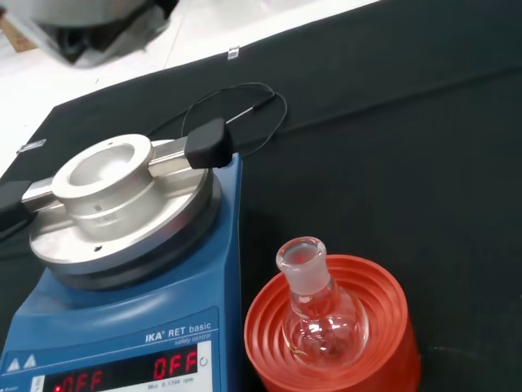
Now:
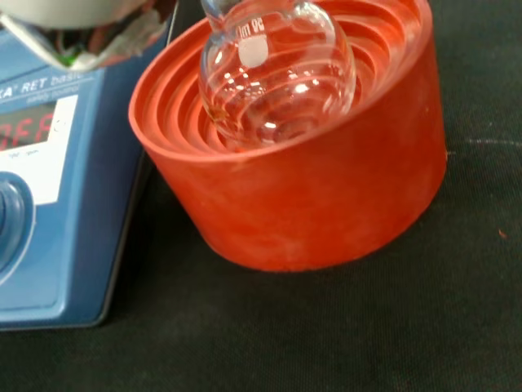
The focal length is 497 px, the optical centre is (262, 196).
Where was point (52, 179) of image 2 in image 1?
out of view
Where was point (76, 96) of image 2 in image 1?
[210, 341]
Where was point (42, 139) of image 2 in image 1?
[193, 370]
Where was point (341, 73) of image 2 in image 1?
[362, 325]
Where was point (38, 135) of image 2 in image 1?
[187, 367]
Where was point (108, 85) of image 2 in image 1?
[227, 332]
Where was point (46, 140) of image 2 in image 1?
[196, 371]
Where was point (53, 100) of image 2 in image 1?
[194, 343]
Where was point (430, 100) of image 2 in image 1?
[411, 340]
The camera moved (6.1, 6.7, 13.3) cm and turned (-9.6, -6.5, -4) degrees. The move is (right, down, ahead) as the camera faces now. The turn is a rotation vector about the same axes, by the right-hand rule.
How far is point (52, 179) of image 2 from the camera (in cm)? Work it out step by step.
In image 1: out of view, so can't triangulate
Depth ≈ 15.6 cm
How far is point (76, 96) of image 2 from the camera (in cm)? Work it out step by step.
In image 1: (210, 341)
Lens distortion: small
With the camera's turn undone = (210, 341) rotated by (9.6, 6.5, 4) degrees = (261, 252)
Shift in x = 261 - 76 = 185 px
Pixels from centre = 261 - 262 = -1 px
Depth = (focal length · move right - pixels from centre · move ahead) / shift = (497 · 6.1 - (-1) · 13.3) / 185 = (3031.7 - (-13.3)) / 185 = 3045 / 185 = 16.5 cm
